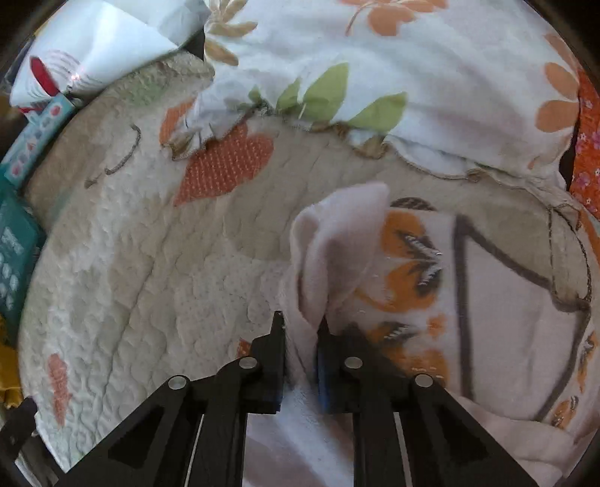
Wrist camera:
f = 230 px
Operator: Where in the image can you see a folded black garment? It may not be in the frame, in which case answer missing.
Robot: missing
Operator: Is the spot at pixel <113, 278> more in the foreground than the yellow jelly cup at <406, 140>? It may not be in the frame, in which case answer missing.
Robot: missing
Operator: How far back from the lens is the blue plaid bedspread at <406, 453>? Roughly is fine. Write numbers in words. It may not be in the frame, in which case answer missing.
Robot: missing
